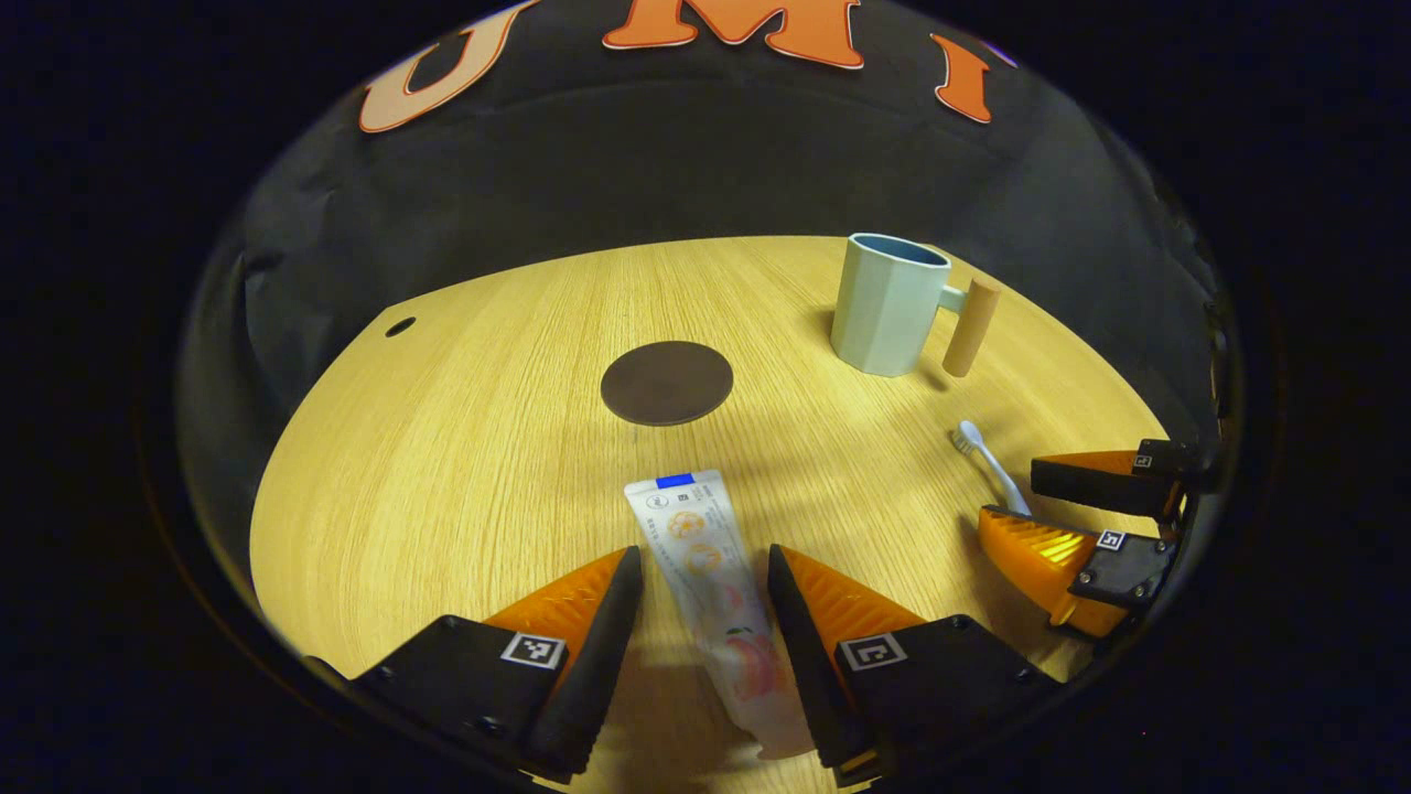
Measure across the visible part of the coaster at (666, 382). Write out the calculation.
Actual size: about 8.9 cm
Edge pixels: (601, 383), (733, 383)
Size in pixels = 733 - 601 = 132 px
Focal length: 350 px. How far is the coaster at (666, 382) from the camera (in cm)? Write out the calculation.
Depth = focal length * actual size / size in pixels = 350 * 8.9 / 132 = 23.6 cm
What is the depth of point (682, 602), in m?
0.12
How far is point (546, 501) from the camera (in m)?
0.16
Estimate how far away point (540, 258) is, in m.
0.46
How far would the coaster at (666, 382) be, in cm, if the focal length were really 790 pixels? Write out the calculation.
Depth = focal length * actual size / size in pixels = 790 * 8.9 / 132 = 53.3 cm
